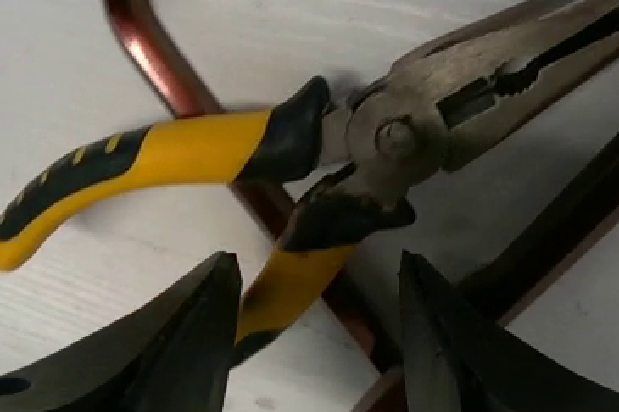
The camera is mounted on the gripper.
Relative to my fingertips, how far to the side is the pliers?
2.5 cm right
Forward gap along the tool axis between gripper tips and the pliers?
0.6 cm
